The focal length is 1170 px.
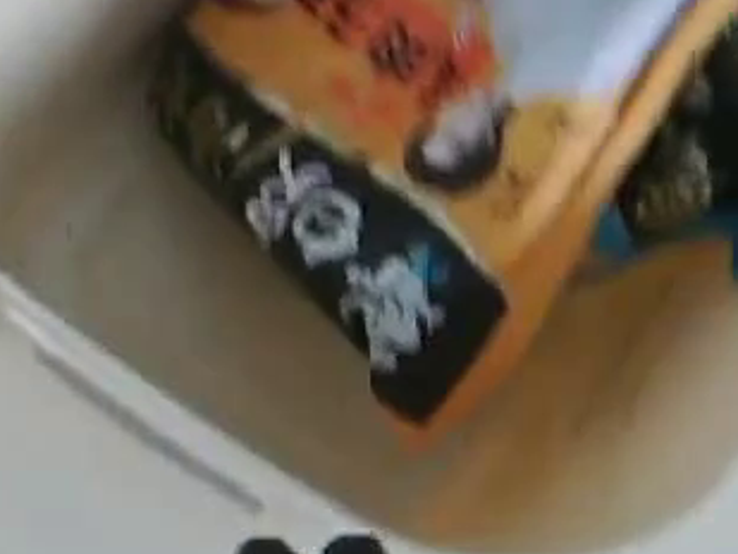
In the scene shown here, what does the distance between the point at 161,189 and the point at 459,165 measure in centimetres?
12.7

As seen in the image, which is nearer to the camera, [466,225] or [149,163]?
[466,225]

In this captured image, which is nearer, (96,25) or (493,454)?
(96,25)

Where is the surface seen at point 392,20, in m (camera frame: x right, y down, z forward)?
(0.005, -0.057, 0.263)

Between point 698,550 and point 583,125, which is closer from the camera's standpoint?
point 583,125

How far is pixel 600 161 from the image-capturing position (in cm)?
24.7

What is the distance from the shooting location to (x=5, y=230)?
1.063 ft

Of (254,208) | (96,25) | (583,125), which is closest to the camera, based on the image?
(583,125)

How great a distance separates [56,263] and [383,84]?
0.125 metres

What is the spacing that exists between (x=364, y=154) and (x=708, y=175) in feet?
0.244

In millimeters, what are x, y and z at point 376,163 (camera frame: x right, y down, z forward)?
(2, -25, 257)

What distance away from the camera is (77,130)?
34.0 cm

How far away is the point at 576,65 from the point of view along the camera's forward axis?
0.244m

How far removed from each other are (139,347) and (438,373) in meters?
0.109

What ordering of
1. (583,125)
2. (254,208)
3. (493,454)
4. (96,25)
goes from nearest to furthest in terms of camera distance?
(583,125)
(254,208)
(96,25)
(493,454)

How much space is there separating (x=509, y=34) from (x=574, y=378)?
0.427 feet

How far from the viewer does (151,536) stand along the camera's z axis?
1.067ft

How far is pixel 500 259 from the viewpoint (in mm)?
248

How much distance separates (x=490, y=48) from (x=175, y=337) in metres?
0.134

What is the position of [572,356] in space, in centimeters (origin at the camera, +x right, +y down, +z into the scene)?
(6.0, 2.4, 35.1)

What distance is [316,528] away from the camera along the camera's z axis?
0.333m

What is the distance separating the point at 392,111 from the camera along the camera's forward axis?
0.258m

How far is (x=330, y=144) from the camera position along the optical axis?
261 mm
